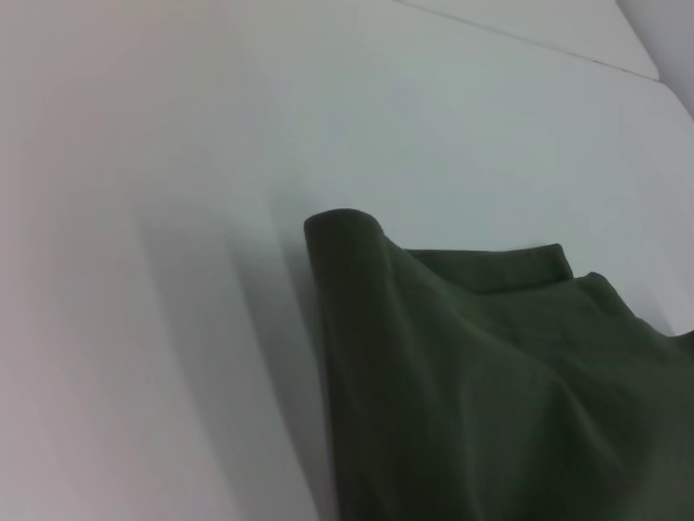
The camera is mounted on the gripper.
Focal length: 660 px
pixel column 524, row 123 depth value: 431 millimeters
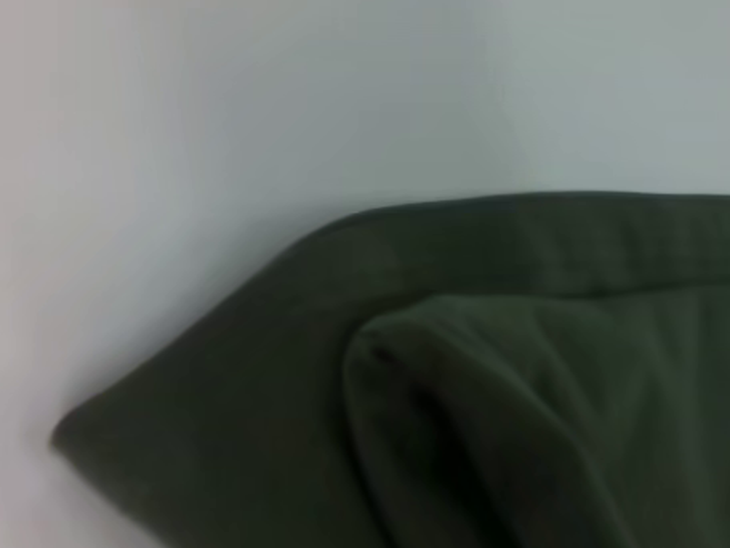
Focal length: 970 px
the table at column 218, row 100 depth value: 242 millimeters
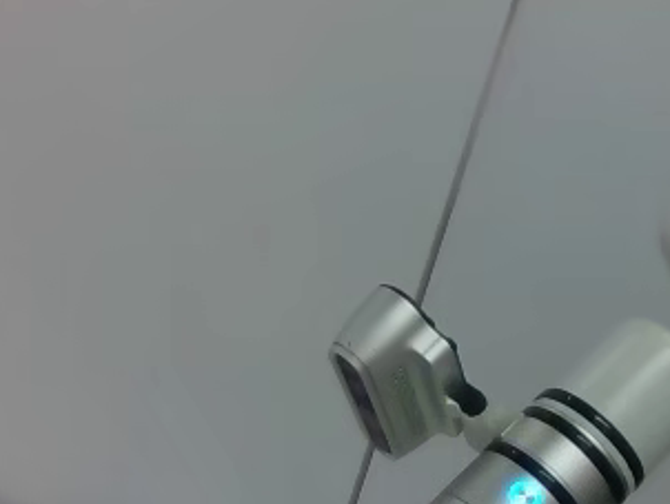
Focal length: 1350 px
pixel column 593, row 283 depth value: 824 millimeters
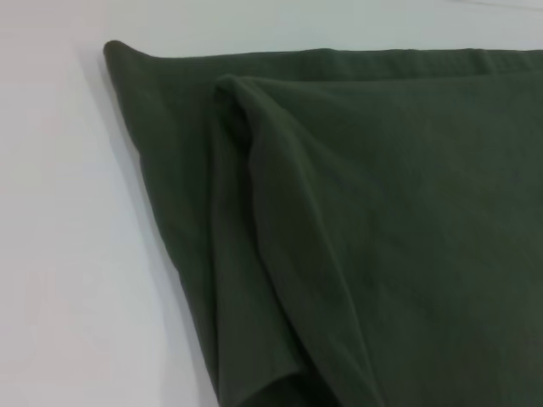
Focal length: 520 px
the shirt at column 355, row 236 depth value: 263 millimeters
